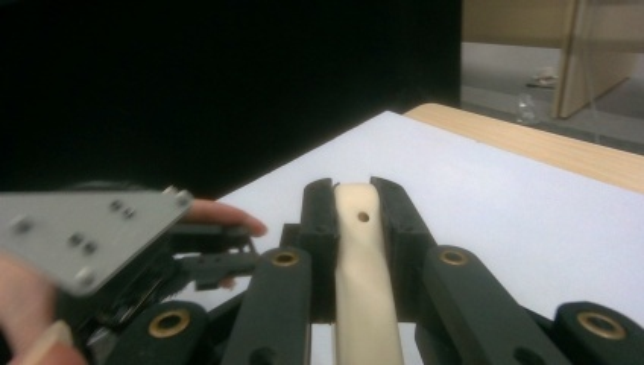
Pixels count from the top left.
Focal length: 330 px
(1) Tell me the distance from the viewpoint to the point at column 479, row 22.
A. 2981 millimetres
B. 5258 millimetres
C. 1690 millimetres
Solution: C
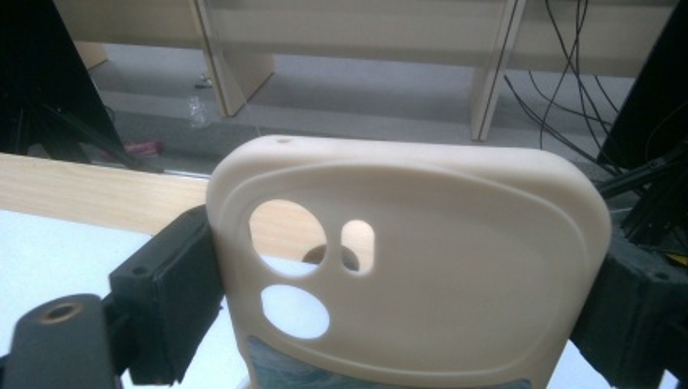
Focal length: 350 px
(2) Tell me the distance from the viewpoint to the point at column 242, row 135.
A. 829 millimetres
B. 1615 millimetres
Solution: B
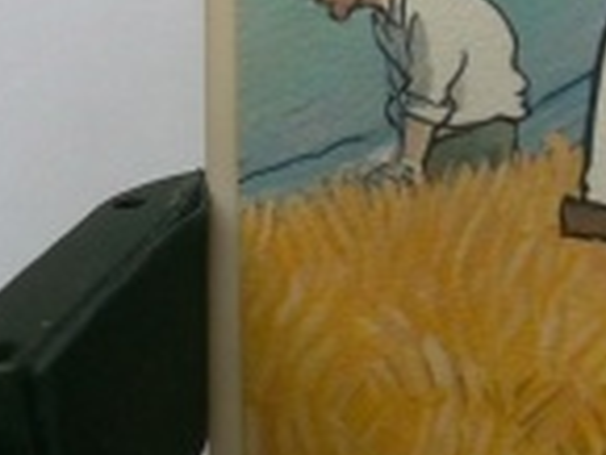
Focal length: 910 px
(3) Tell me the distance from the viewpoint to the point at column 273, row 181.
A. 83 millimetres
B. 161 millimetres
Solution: A
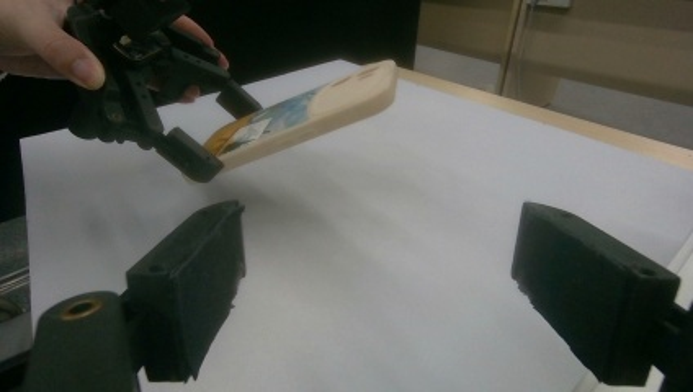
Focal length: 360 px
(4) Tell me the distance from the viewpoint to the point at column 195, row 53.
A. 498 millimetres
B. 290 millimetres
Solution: B
